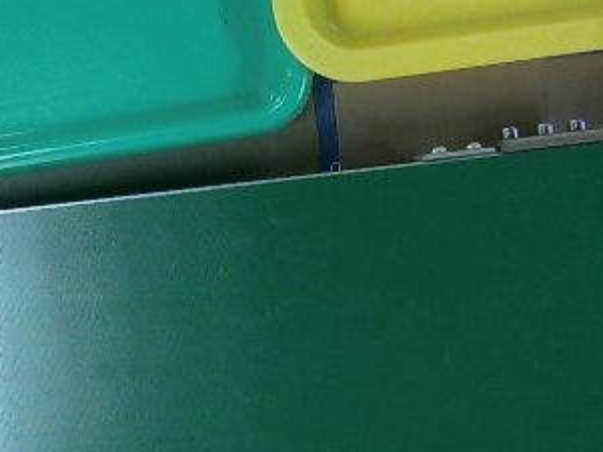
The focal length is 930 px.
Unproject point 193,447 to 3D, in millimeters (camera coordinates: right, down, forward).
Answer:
(-48, 97, 403)

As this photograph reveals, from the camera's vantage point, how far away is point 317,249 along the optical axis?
39.7 centimetres

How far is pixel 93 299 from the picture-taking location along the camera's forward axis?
400mm

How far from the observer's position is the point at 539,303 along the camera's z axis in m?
0.397

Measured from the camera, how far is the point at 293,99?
1.432 feet

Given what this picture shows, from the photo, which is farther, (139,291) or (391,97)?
(391,97)

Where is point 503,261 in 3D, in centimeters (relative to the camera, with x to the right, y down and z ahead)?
(8.6, 1.5, 39.6)

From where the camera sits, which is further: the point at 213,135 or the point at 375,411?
the point at 213,135

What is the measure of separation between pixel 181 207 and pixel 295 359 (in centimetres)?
8.1

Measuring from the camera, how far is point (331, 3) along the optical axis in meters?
0.451

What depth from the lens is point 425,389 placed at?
400 millimetres

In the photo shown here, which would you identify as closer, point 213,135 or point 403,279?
point 403,279

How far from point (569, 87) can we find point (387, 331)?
157 mm

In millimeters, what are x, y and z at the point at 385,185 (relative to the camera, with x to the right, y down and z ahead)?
(35, -17, 394)

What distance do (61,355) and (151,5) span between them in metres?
0.172

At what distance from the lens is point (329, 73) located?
430 mm

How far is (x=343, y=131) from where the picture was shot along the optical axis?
46.1 centimetres

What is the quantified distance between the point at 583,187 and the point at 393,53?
10.5 cm

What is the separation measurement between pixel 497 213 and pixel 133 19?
19.7 cm

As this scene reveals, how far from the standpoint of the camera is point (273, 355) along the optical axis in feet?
1.313
